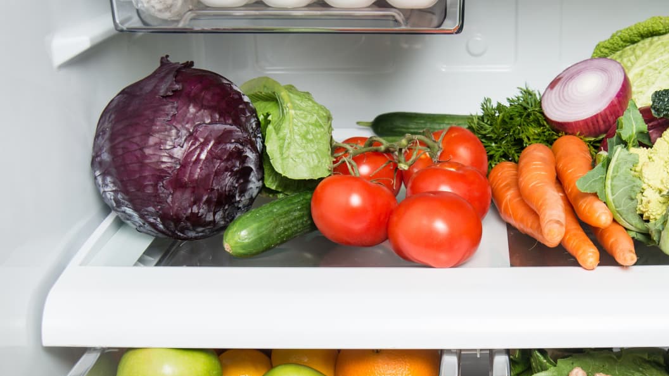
(1) How far back from the lens is the red cabbage? Roughly is fine.
Solution: about 94 cm
(2) I want to know how far the red cabbage at (178, 152) is from point (388, 317). Roughly is fine.
Solution: about 24 cm
(3) Along the viewing direction, how far away is point (388, 317)? Roughly is fine.
Solution: about 85 cm
